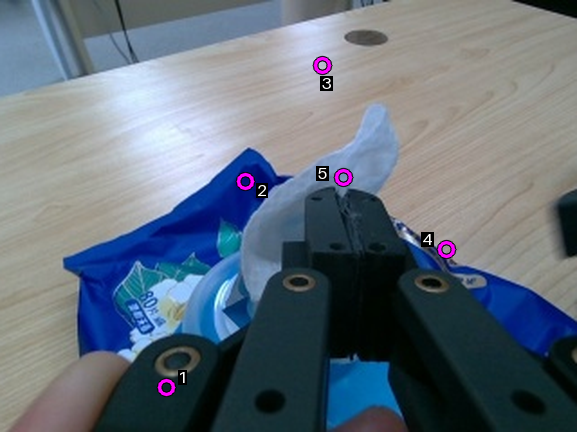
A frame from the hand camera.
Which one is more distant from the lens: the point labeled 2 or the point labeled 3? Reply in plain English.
The point labeled 3 is further away.
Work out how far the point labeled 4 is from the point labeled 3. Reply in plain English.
Roughly 24.7 centimeters.
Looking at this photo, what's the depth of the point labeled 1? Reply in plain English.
Estimated at 5.5 centimeters.
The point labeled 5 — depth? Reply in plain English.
12.7 centimeters from the camera.
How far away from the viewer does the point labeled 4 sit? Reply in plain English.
Around 21.3 centimeters.
